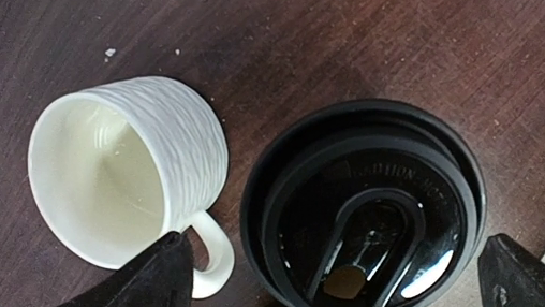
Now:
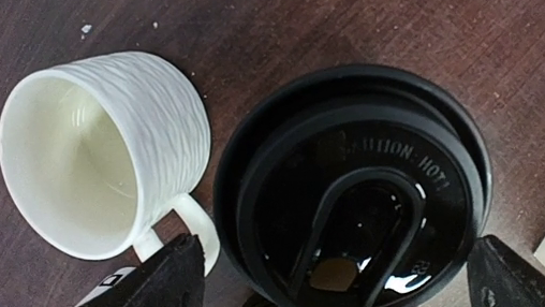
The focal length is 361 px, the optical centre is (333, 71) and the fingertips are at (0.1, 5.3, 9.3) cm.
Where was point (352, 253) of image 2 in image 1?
[361, 263]
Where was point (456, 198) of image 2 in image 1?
[453, 215]
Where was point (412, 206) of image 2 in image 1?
[414, 222]
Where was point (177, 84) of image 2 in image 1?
[199, 108]
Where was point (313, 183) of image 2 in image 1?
[329, 201]
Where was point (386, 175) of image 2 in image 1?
[392, 195]
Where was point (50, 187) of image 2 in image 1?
[74, 201]
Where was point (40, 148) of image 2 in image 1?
[65, 165]
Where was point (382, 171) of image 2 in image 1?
[389, 191]
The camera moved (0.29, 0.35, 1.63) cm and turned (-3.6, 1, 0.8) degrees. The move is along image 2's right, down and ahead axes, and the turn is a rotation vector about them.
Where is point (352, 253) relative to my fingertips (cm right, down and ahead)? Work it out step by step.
Match in image 1: (361, 263)
Lens distortion: too large to triangulate
Depth by eye ≈ 9.6 cm
Right of the camera ≈ 0.6 cm
Down from the camera ≈ 5.2 cm
From the fingertips = (right, down, depth) − fingertips = (0.6, 5.2, 9.6) − (0.1, 5.3, 9.3) = (0.5, -0.1, 0.3) cm
Between the fingers? yes
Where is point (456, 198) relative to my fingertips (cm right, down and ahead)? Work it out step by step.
Match in image 1: (453, 215)
Lens distortion: too large to triangulate
Depth by eye ≈ 9.3 cm
Right of the camera ≈ 3.5 cm
Down from the camera ≈ 3.5 cm
From the fingertips = (right, down, depth) − fingertips = (3.5, 3.5, 9.3) − (0.1, 5.3, 9.3) = (3.4, -1.8, 0.0) cm
Between the fingers? maybe
